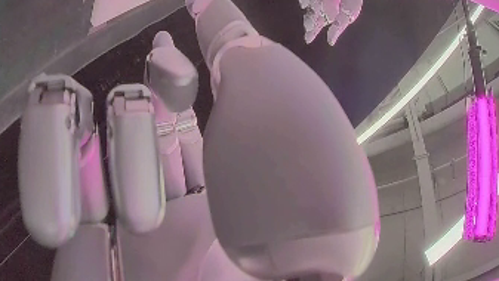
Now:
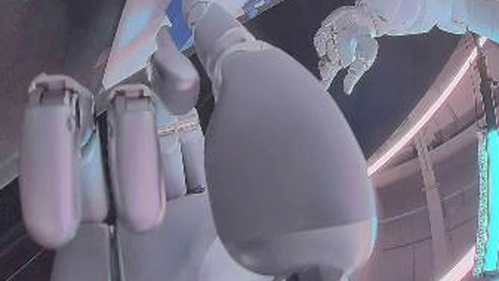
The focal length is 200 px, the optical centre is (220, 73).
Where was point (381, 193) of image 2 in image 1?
[372, 161]
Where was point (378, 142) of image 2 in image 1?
[368, 109]
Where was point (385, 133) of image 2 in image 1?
[374, 98]
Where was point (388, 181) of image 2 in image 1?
[379, 150]
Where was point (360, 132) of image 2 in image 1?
[349, 96]
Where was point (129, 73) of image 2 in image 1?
[116, 14]
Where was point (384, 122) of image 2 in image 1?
[373, 86]
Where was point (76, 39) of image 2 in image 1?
out of view
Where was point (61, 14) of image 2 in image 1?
out of view
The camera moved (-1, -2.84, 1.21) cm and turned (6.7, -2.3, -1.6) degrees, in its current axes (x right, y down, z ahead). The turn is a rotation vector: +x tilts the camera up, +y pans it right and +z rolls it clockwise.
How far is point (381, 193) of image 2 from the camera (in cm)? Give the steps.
Match in image 1: (372, 161)
Lens distortion: too large to triangulate
Depth ≈ 197.1 cm
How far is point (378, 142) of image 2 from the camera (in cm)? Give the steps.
Match in image 1: (368, 109)
Lens distortion: too large to triangulate
Depth ≈ 103.0 cm
